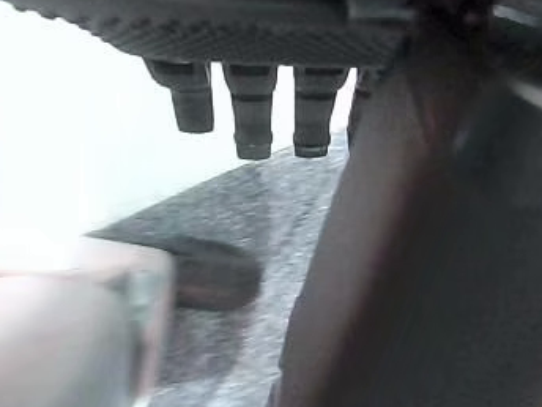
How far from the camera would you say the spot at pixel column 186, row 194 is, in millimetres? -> around 513 millimetres
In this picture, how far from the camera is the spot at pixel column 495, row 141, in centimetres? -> around 7.0 centimetres
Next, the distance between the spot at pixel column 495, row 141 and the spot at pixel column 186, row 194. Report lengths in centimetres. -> around 46.0 centimetres
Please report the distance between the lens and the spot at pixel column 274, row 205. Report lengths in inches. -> around 20.8 inches
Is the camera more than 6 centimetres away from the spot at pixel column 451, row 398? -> yes
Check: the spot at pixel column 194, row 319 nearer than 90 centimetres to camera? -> yes
